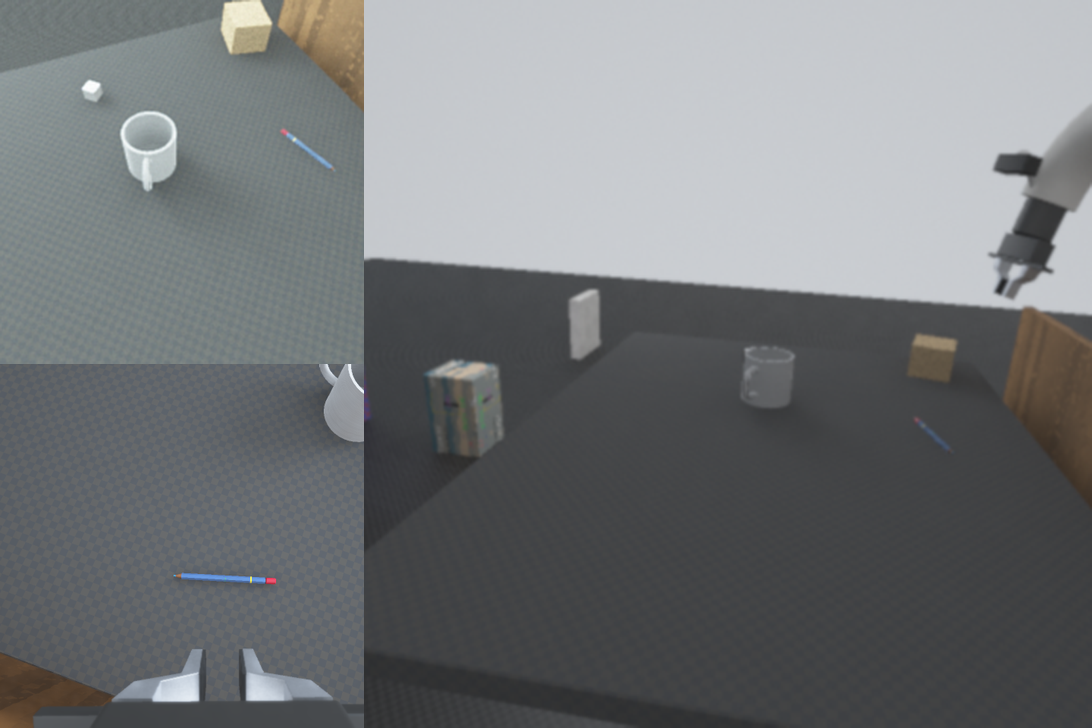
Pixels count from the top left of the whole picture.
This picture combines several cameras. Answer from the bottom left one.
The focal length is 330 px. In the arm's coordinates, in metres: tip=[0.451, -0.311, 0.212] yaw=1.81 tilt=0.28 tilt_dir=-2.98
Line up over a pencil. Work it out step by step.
Pencil: at (226, 578)
Spot straight below the gripper: (218, 635)
Gap right in the picture ≈ 0.009 m
Gap up in the picture ≈ 0.064 m
Picture right, in the arm's axes = (cos(yaw), sin(yaw)) = (cos(1.81), sin(1.81)) = (-0.237, 0.972)
Picture up, in the arm's axes = (-sin(yaw), cos(yaw)) = (-0.972, -0.237)
Move = gap right * picture right + gap up * picture up = 0.009 * (-0.237, 0.972) + 0.064 * (-0.972, -0.237) = (-0.064, -0.006) m
Goal = tip + move = (0.451, -0.311) + (-0.064, -0.006) = (0.387, -0.317) m
Length of the move = sqrt((-0.064)^2 + (-0.006)^2) = 0.064 m
Lined up to begin with (within 0.02 m)? 0.064 >= 0.02, so no
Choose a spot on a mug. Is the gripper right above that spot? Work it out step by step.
Mug: at (363, 409)
Spot straight below the gripper: (218, 635)
Gap right in the picture ≈ 0.160 m
Gap up in the picture ≈ 0.243 m
Picture right, in the arm's axes = (cos(yaw), sin(yaw)) = (cos(1.81), sin(1.81)) = (-0.237, 0.972)
Picture up, in the arm's axes = (-sin(yaw), cos(yaw)) = (-0.972, -0.237)
Move = gap right * picture right + gap up * picture up = 0.160 * (-0.237, 0.972) + 0.243 * (-0.972, -0.237) = (-0.274, 0.098) m
Goal = tip + move = (0.451, -0.311) + (-0.274, 0.098) = (0.177, -0.213) m
Length of the move = sqrt((-0.274)^2 + 0.098^2) = 0.291 m
Lined up (within 0.02 m)? 0.291 >= 0.02, so no
